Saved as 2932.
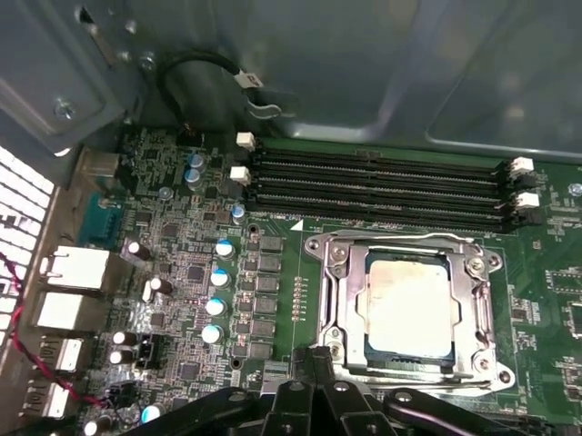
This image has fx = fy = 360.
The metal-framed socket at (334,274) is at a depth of 180 millimeters.
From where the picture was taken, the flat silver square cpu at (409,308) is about 172 millimeters away.
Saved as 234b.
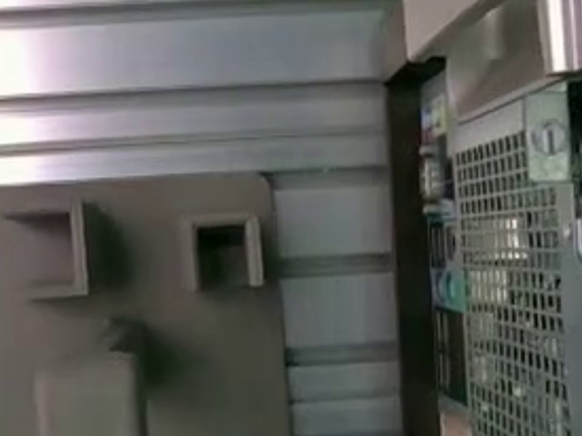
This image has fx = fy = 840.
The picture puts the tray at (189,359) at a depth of 367 millimeters.
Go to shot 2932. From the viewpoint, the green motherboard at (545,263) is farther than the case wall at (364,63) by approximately 32 millimeters.
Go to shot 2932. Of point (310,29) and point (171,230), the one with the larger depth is point (171,230).
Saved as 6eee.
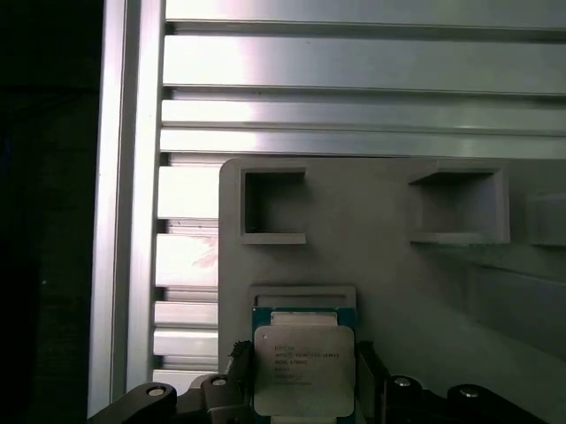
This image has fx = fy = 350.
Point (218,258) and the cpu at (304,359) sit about 78 millimeters from each other.
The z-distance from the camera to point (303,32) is 210 millimeters.
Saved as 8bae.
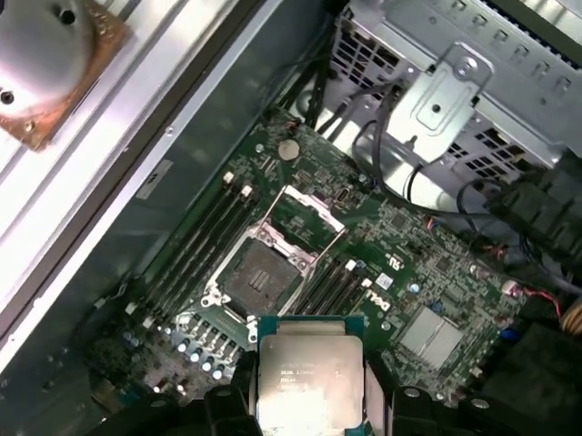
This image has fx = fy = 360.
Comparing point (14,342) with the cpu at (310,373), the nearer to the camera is the cpu at (310,373).
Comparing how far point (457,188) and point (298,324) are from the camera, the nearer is point (298,324).
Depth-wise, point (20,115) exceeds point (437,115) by 85 millimeters.
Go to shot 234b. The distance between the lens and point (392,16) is 350 millimeters.
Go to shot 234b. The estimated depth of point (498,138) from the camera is 284 millimeters.
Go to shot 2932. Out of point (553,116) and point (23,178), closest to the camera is point (23,178).
